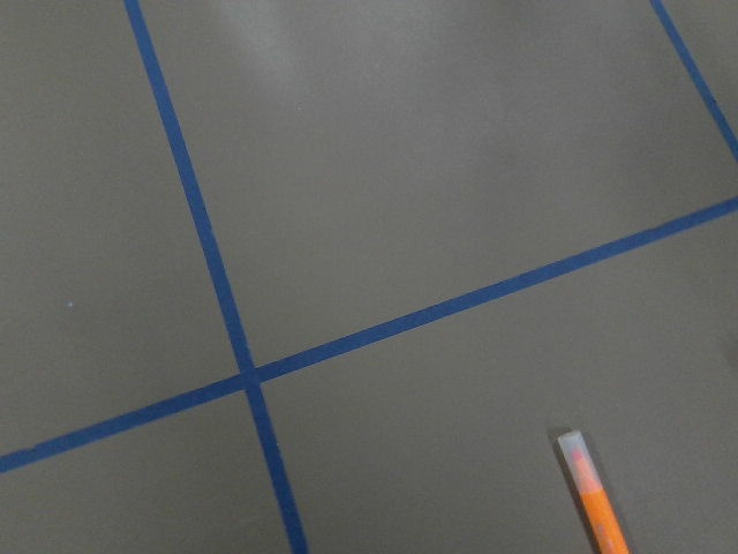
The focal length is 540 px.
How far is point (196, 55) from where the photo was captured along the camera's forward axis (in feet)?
1.27

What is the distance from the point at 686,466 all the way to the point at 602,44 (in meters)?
0.32

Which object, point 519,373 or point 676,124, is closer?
point 519,373

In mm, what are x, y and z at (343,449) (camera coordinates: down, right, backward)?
(109, -17, -342)

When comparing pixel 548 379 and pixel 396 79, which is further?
pixel 396 79

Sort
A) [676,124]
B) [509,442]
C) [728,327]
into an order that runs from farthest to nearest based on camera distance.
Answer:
[676,124] → [728,327] → [509,442]

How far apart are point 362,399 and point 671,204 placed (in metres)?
0.27

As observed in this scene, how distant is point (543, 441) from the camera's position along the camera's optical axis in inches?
13.97

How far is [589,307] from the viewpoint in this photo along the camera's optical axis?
377 millimetres

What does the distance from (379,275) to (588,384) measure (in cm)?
16.1

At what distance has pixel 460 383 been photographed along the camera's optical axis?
1.172 ft

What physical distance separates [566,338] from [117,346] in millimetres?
299

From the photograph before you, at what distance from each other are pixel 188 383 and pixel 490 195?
244mm

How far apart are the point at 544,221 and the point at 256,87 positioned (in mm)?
230

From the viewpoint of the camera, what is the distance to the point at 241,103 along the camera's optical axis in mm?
383

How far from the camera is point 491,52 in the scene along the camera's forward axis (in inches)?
16.18

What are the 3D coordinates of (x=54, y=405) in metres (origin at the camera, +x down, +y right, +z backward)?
(0.078, -0.194, -0.330)

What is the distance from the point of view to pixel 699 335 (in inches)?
14.99

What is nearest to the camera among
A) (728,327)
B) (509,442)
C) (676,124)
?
(509,442)

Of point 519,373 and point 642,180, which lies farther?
point 642,180

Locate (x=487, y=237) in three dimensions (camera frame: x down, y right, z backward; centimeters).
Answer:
(-3.0, 8.4, -38.0)

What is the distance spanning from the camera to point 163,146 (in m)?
0.37

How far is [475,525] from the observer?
1.114ft
